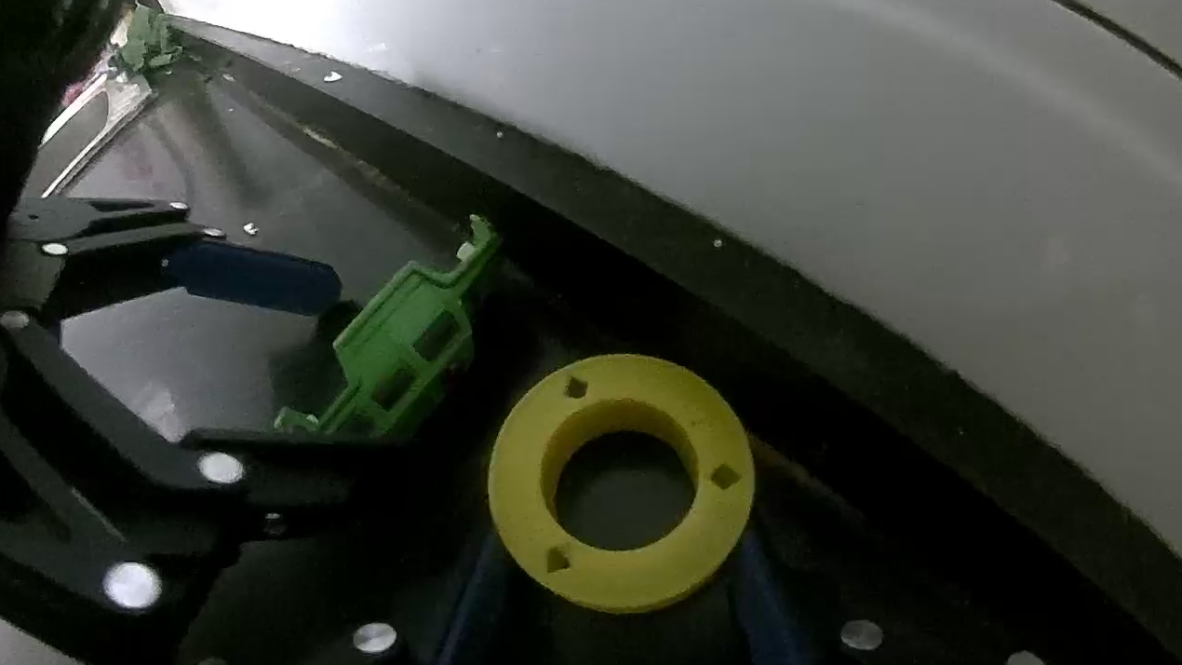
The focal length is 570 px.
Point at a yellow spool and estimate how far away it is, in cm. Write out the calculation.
Pixel: (608, 394)
Edge pixels: (512, 409), (728, 553)
Span in the image = sqrt((728 - 512)**2 + (553 - 409)**2) = 260 px
Actual span ~ 5.6 cm
Distance from the camera = focal length * actual span / span in the image = 570 * 5.6 / 260 = 12.3 cm
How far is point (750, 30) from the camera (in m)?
0.083
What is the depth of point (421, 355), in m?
0.139
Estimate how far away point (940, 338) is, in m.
0.106
